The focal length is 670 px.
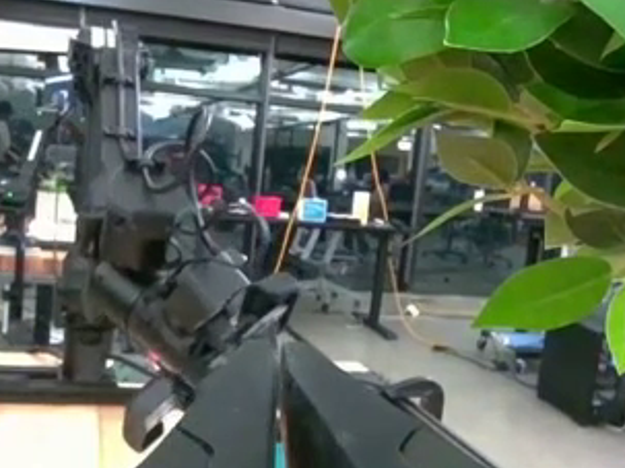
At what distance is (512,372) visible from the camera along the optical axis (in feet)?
14.059

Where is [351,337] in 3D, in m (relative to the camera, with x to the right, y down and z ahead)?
(0.255, 0.711, 4.671)

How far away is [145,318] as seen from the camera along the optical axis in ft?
1.670

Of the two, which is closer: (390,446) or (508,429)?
(390,446)

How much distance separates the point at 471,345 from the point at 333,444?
4.995m

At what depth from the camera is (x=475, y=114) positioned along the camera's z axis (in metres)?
0.208

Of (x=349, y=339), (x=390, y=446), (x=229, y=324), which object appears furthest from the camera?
(x=349, y=339)

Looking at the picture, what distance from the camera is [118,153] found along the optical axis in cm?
59.1

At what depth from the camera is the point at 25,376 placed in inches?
28.55

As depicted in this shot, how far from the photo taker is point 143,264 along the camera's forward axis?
520mm

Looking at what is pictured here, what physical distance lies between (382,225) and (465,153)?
486.0 centimetres

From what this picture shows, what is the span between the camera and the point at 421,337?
482.8 centimetres

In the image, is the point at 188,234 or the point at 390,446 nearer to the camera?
the point at 390,446

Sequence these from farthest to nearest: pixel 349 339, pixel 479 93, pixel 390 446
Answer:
pixel 349 339 > pixel 479 93 > pixel 390 446

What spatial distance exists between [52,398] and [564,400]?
135.60 inches

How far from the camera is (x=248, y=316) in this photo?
1.744 ft

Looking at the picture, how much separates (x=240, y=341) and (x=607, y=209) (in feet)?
1.323

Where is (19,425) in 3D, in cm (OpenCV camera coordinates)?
(-28.9, 19.0, 62.7)

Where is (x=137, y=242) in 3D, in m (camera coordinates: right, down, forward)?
(-0.137, 0.006, 0.512)

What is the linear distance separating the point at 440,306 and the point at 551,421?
2183 millimetres

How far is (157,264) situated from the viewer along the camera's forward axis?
0.523 meters

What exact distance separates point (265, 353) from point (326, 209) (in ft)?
16.334
